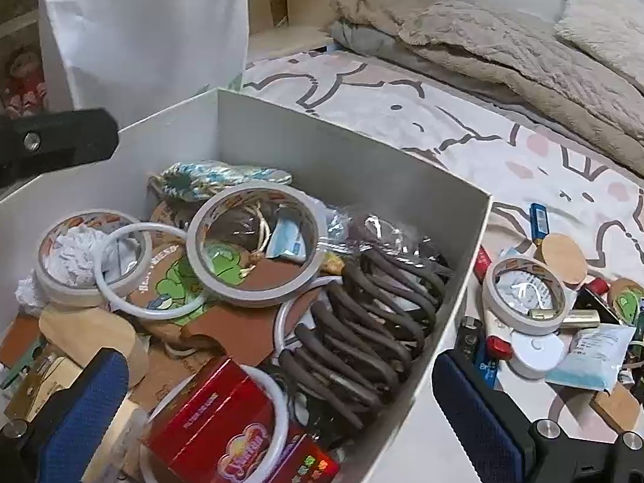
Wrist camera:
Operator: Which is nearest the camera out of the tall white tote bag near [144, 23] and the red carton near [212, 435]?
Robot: the red carton
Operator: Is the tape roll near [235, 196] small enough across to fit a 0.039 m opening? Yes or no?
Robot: no
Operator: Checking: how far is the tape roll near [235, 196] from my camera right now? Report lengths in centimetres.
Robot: roughly 25.3 cm
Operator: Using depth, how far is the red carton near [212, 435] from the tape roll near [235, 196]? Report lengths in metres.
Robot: roughly 0.166 m
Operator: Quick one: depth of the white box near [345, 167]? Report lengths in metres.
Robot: roughly 0.288 m
